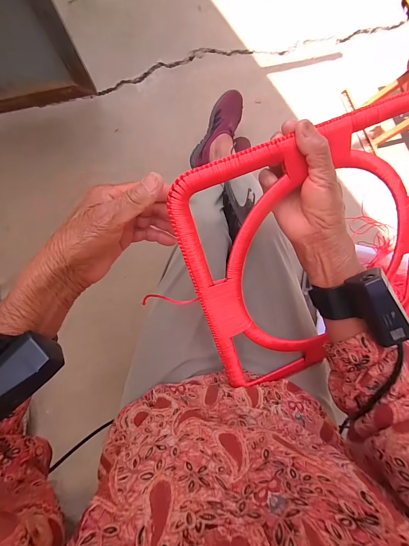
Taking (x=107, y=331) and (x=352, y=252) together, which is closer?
(x=352, y=252)

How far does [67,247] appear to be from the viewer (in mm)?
216

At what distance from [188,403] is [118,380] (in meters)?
0.538

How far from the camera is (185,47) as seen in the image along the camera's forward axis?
938 mm

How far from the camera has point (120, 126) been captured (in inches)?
35.06

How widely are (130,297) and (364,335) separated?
0.682 metres

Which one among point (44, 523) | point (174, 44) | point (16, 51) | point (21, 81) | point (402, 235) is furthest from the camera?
point (174, 44)

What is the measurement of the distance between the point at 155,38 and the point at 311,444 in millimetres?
1285

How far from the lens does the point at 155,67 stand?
0.926 m

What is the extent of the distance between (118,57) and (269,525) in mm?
1261

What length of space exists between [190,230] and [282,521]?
0.780 feet

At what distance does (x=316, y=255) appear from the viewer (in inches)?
11.38

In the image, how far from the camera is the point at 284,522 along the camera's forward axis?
0.204 meters

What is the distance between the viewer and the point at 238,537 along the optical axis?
193 millimetres

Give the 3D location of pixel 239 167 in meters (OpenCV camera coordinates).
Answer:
(0.035, -0.104, 0.251)

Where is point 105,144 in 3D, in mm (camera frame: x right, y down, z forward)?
(-341, -446, 878)

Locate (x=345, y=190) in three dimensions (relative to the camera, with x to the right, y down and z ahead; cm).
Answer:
(47.5, -28.4, 87.3)

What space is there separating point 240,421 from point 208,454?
0.092 meters

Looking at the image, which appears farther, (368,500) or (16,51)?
(16,51)

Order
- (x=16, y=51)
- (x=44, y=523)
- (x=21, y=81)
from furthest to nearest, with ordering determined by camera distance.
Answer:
1. (x=21, y=81)
2. (x=16, y=51)
3. (x=44, y=523)

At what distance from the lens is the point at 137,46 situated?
3.044ft

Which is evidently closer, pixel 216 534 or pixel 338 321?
pixel 216 534

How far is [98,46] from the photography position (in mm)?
901
